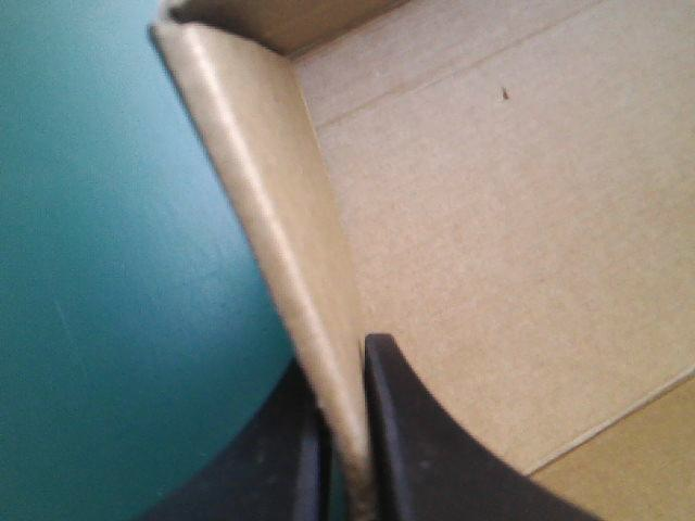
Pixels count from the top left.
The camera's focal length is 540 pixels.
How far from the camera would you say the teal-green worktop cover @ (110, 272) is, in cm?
30.4 centimeters
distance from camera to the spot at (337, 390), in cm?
8.4 centimeters
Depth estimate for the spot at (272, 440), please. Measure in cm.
7.7 centimeters
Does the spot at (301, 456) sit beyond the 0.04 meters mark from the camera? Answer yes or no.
yes
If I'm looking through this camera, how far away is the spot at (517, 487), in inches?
2.5 inches
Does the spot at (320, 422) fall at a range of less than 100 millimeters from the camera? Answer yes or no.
yes
